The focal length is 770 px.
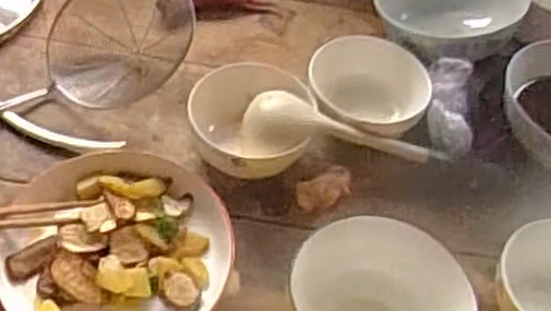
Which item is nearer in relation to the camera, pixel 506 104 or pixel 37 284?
pixel 37 284

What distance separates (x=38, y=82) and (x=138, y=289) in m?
0.293

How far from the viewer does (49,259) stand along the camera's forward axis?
2.288ft

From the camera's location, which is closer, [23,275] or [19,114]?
[23,275]

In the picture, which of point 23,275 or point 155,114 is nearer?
point 23,275

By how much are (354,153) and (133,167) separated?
0.249m

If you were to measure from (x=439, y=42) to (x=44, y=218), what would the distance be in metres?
0.469

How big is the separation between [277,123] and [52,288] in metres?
0.267

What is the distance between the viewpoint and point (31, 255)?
2.297 feet

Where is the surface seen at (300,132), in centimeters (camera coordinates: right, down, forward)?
(2.5, -2.3, 77.4)

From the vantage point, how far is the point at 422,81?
881 millimetres

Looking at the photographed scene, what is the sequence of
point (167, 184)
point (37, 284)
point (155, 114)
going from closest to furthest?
1. point (37, 284)
2. point (167, 184)
3. point (155, 114)

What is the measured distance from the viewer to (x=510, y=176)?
844 millimetres

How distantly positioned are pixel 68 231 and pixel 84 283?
0.058 metres

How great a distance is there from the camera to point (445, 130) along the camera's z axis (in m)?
0.820

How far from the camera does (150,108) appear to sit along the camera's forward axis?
848mm

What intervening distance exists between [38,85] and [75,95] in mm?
47

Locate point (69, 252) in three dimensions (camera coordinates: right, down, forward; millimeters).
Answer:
(-187, 88, 698)

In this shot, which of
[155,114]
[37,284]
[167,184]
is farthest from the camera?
[155,114]

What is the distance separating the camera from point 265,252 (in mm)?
765

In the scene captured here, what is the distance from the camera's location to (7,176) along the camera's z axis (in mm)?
779

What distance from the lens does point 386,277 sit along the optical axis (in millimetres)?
704

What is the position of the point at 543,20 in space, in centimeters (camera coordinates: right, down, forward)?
(33.4, -16.9, 96.2)
